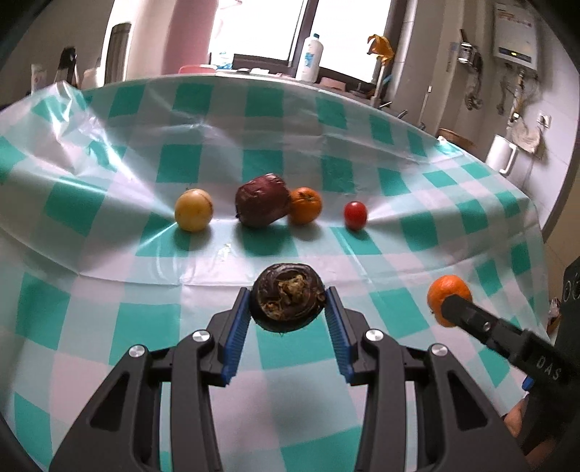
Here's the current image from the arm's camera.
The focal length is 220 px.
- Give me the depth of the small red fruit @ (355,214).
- The depth is 28.5 centimetres.
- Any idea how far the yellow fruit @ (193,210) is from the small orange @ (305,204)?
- That's roughly 12.5 centimetres.
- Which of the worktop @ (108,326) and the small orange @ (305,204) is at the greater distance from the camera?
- The small orange lies farther out.
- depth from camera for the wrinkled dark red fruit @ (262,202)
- It's about 22.6 centimetres away.
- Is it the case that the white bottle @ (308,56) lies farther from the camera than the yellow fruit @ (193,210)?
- Yes.
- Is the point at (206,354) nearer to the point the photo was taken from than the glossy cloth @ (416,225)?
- Yes.
